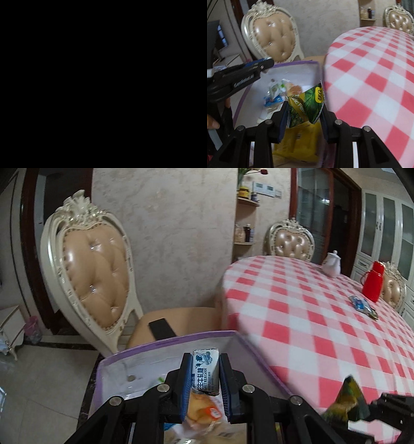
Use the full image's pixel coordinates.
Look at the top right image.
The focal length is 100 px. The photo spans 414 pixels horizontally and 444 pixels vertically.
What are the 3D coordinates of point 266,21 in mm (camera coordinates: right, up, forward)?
(-283, 409, 491)

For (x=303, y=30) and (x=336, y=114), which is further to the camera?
(x=303, y=30)

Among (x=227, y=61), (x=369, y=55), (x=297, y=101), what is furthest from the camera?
(x=227, y=61)

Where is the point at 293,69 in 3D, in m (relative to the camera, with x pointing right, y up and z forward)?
(-0.063, 0.054, 0.349)

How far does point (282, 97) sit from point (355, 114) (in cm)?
24.5

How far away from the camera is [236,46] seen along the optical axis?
1.59 metres

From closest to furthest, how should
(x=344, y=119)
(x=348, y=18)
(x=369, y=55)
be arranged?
(x=344, y=119), (x=369, y=55), (x=348, y=18)

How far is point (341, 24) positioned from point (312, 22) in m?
0.34

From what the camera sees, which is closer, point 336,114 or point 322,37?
point 336,114

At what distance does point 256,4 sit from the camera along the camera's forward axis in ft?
1.47

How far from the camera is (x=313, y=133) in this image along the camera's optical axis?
0.702ft

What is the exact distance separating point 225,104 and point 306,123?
0.19 m

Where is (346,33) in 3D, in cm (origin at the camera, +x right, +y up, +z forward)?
(21.6, 29.7, 49.5)

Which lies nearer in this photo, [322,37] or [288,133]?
[288,133]

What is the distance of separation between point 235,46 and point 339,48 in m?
2.31

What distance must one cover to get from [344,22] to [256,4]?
890 mm

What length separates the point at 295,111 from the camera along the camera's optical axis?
0.11 metres

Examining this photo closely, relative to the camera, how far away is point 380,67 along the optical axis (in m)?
0.23

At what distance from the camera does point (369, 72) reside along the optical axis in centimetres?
22.9

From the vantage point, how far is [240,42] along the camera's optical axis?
4.952ft

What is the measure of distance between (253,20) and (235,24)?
1559 mm

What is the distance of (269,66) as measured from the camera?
0.18m

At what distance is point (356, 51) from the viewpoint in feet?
1.06
